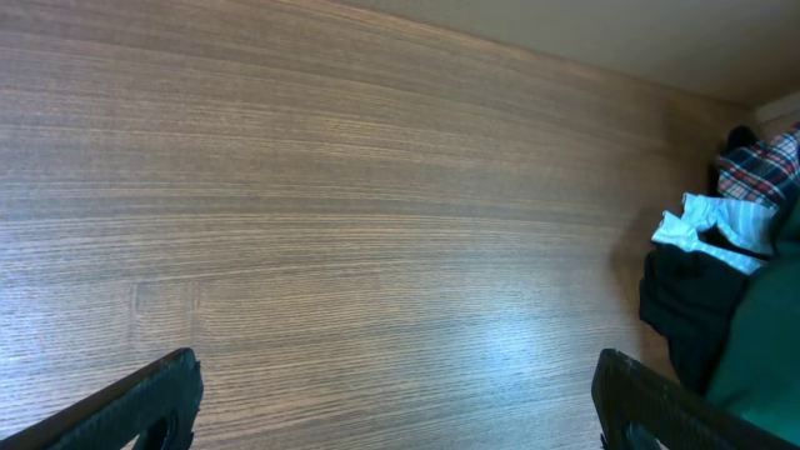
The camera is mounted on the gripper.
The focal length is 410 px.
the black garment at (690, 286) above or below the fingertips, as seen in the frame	Above
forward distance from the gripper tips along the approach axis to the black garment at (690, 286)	11.1 inches
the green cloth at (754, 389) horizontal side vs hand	Right
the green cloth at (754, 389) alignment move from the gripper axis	Right: 13.0 inches and down: 9.0 inches
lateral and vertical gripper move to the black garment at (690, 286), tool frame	Right: 12.0 inches and down: 6.7 inches
